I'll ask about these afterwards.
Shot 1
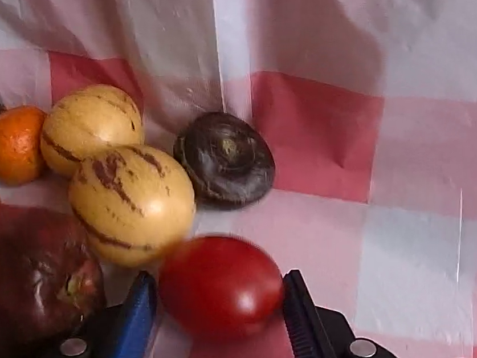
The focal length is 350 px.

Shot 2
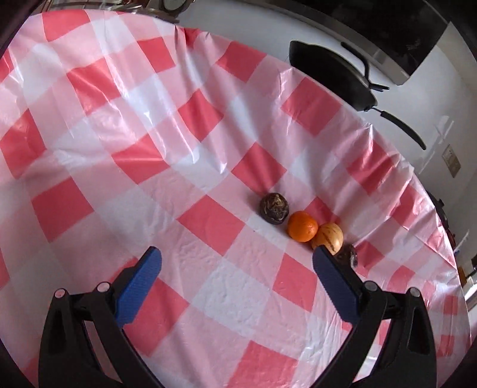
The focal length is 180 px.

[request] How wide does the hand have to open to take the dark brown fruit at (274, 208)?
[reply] 3.9cm
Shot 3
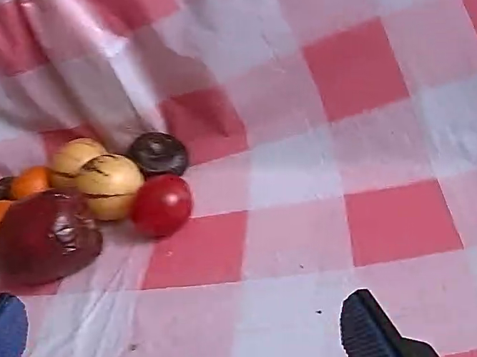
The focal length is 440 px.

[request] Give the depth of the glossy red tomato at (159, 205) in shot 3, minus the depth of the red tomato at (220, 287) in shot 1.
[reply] 15.2cm
